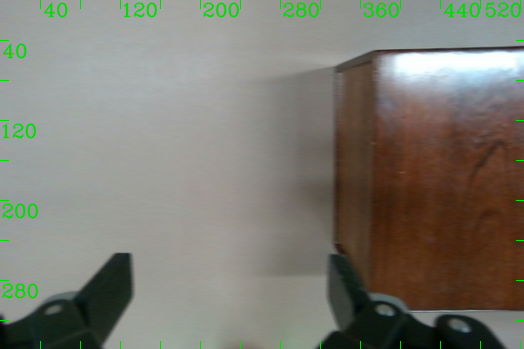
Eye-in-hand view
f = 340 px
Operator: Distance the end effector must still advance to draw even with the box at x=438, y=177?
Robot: Something like 0.255 meters.
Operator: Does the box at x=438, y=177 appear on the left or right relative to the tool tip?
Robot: Should be right.
